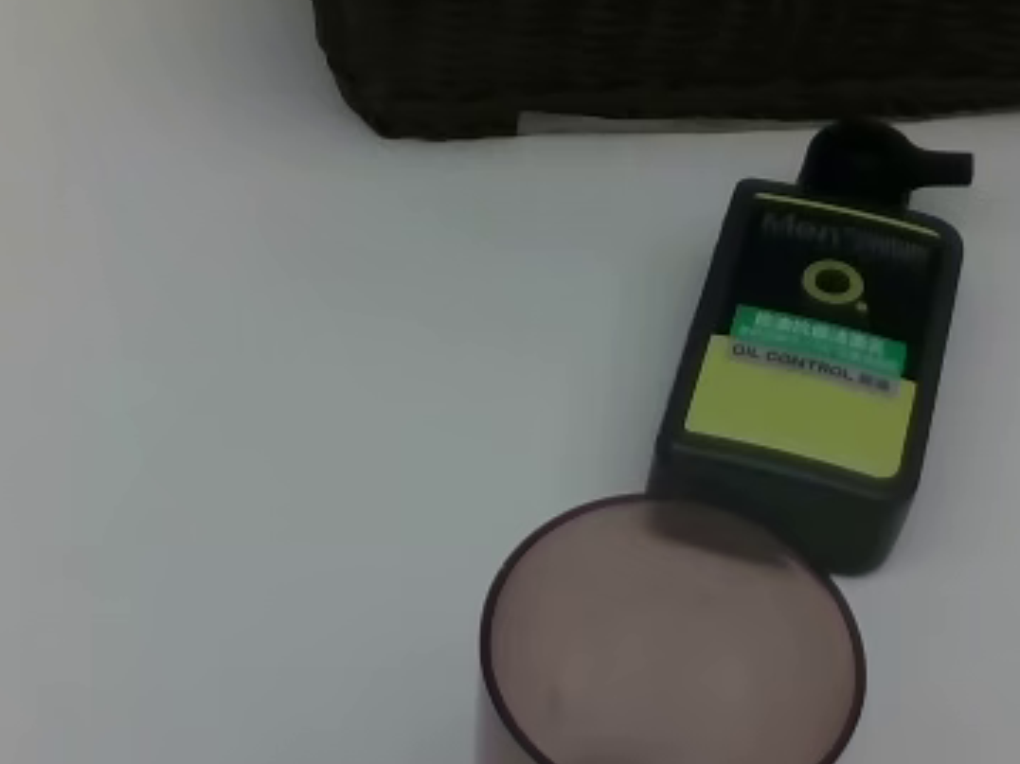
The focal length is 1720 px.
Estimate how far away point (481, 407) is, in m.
0.475
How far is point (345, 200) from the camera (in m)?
0.521
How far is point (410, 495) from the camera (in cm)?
45.7
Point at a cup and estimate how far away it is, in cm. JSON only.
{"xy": [674, 671], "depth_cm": 36.3}
